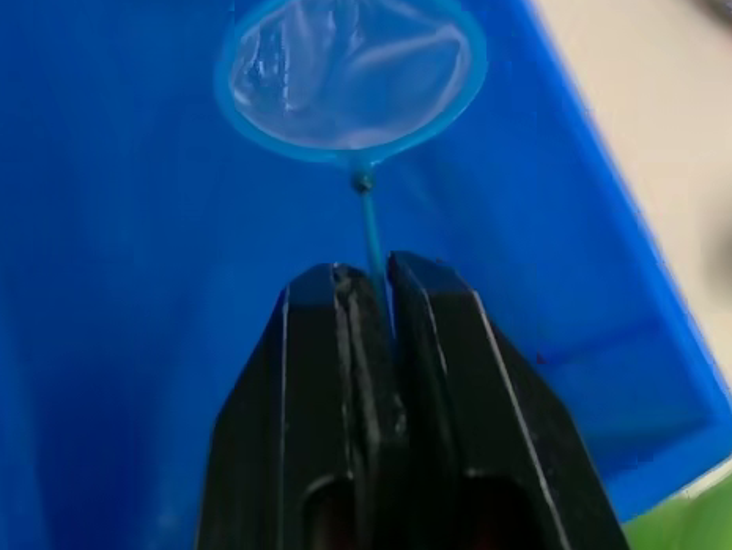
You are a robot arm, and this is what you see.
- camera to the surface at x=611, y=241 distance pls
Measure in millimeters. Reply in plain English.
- Along the camera's viewing axis, the surface at x=611, y=241 is 204 millimeters out.
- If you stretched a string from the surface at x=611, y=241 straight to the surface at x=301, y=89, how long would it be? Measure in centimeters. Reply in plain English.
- Going straight from the surface at x=611, y=241 to the surface at x=301, y=89 covers 11.2 centimeters.
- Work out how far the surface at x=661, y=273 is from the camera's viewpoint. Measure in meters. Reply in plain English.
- From where the picture was taken, the surface at x=661, y=273 is about 0.199 meters away.
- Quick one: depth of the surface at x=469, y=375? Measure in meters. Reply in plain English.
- The surface at x=469, y=375 sits 0.065 meters from the camera.
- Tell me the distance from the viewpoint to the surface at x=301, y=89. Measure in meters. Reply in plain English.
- The depth of the surface at x=301, y=89 is 0.171 meters.
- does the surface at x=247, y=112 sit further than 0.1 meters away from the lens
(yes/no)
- yes
